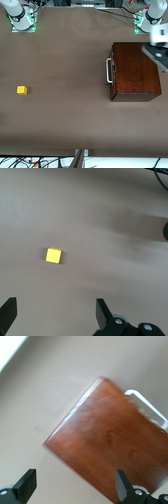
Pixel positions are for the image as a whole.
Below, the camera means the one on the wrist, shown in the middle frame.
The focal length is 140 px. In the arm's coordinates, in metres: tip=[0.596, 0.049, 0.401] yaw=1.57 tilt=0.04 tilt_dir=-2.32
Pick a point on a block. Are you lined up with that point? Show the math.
Block: at (53, 255)
Where the gripper would land: (65, 257)
Gap right in the image: about -0.045 m
Gap up in the image: about 0.016 m
Image right, in the arm's axes = (cos(yaw), sin(yaw)) = (cos(1.57), sin(1.57)) = (0.001, 1.000)
Image up, in the arm's axes = (-sin(yaw), cos(yaw)) = (-1.000, 0.001)
Move = gap right * image right + gap up * image up = -0.045 * (0.001, 1.000) + 0.016 * (-1.000, 0.001) = (-0.016, -0.045) m
New position = tip + move = (0.596, 0.049) + (-0.016, -0.045) = (0.580, 0.004) m
Distance to move = sqrt((-0.016)^2 + (-0.045)^2) = 0.048 m
Lined up (within 0.02 m)? 0.048 >= 0.02, so no
